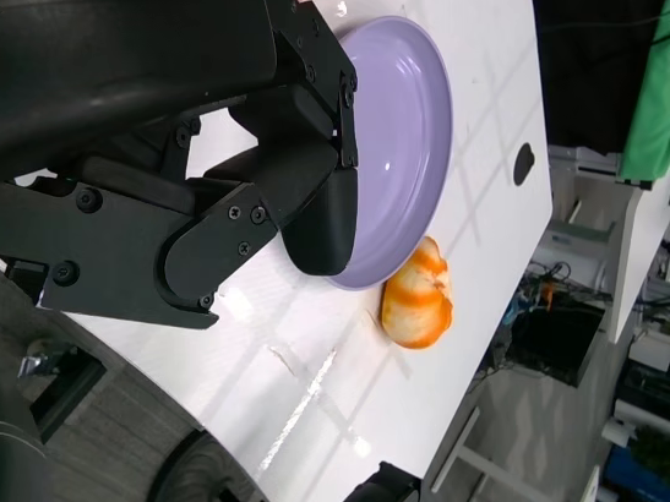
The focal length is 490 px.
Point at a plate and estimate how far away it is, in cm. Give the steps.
Position in the image: (408, 149)
Opposite edges: (388, 277), (399, 16)
Apparent size = √((399 − 388)² + (277 − 16)²) = 261 px
True size ≈ 20.5 cm
Distance = focal length × true size ÷ apparent size = 490 × 20.5 ÷ 261 = 38.5 cm
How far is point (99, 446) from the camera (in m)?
1.109
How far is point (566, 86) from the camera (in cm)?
90.3
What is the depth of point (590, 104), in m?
0.902
